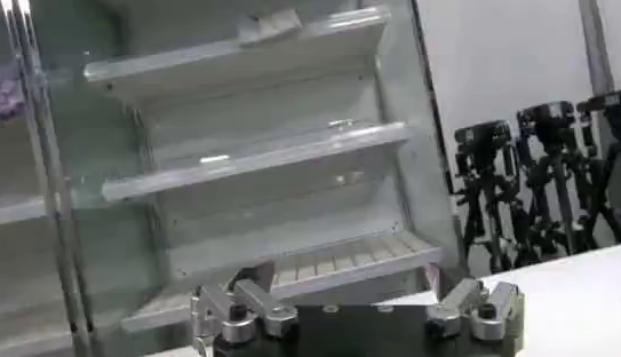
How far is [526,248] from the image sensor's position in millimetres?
1072

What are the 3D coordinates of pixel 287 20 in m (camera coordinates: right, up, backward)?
(-0.063, 0.449, -1.073)

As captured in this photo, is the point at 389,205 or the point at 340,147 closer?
the point at 340,147

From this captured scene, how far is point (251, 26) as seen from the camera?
1.072m

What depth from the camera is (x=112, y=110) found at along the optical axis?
1262 mm

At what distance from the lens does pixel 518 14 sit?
1630mm

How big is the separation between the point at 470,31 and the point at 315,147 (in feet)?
3.468

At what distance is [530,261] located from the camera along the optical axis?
3.509 ft

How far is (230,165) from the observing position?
1.046 metres

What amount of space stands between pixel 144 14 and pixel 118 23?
99mm

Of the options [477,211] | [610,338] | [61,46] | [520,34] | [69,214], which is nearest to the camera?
[610,338]

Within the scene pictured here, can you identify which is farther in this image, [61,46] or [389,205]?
[389,205]

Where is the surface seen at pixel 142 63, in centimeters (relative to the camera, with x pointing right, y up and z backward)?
(-47.0, 32.3, -107.9)

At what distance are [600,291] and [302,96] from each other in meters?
1.150

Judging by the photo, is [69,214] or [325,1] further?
[325,1]

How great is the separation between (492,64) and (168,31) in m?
1.351

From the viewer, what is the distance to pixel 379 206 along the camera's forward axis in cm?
139.6

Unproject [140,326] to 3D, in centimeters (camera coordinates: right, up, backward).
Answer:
(-45.8, -39.9, -103.4)

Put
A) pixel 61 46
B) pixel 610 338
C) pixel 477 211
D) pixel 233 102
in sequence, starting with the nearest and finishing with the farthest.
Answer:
pixel 610 338
pixel 61 46
pixel 477 211
pixel 233 102

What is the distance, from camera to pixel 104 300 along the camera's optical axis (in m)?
0.998

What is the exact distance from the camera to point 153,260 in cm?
134.3

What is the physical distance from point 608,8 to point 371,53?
120.8cm

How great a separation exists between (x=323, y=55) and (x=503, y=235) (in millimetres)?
835
